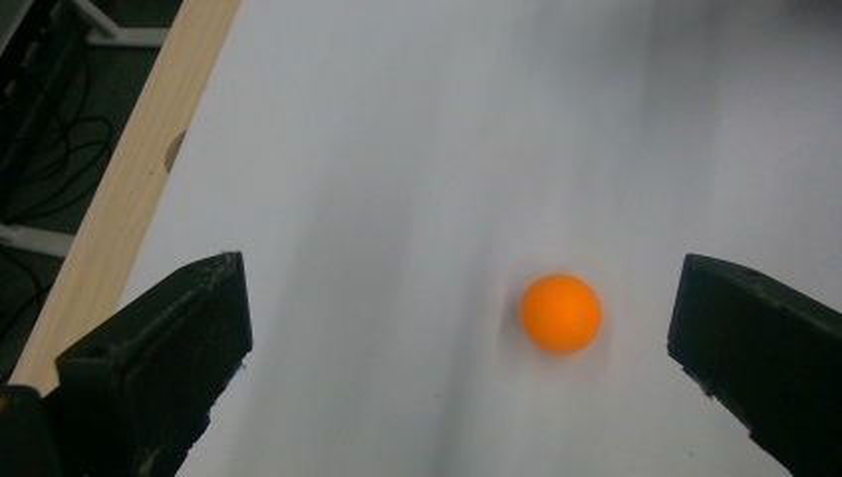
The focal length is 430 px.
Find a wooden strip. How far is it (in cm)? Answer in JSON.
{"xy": [120, 187], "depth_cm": 37.7}
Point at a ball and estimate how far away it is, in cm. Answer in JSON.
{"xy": [561, 315], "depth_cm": 20.5}
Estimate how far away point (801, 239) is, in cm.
22.4
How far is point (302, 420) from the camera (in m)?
0.26
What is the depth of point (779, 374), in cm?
5.8
